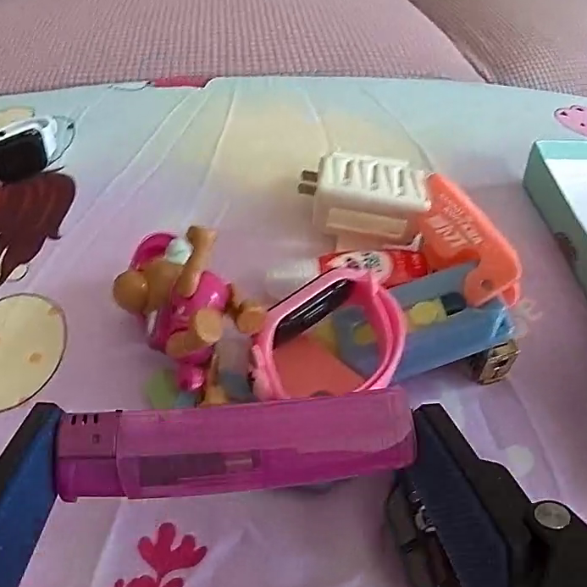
Is the orange clip or is the small smartwatch the farther one from the camera? Tell me briefly.
Answer:
The small smartwatch lies farther out.
Give me the range from the camera to the blue case. I need it in m. Tell me briefly.
Answer:
Roughly 0.185m from the viewpoint.
Tell me which of the pink watch and the translucent pink lighter is more distant from the lens. Tell me briefly.
Answer:
Looks like the pink watch.
Length of the straight line joining the pink watch @ (325, 329) and the translucent pink lighter @ (231, 444) in m? Tell me briefly.
Answer:
They're about 0.110m apart.
Would a ruler show the white charger as wider than 0.1m?
Answer:
Nope
